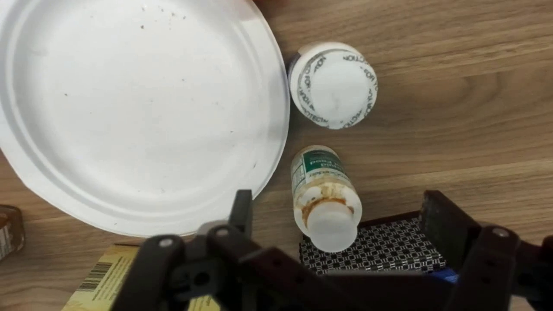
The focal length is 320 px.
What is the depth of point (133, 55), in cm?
23.2
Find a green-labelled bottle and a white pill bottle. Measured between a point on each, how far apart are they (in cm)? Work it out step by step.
Green-labelled bottle: at (331, 186), depth ≈ 18.9 cm
White pill bottle: at (336, 87), depth ≈ 15.8 cm
Difference across the image ≈ 5.2 cm
Depth difference = 18.9 - 15.8 = 3.1 cm
Total distance = √(difference across the image² + depth difference²) = √(5.2² + 3.1²) = 6.1 cm
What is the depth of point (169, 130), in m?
0.25
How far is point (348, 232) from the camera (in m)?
0.18
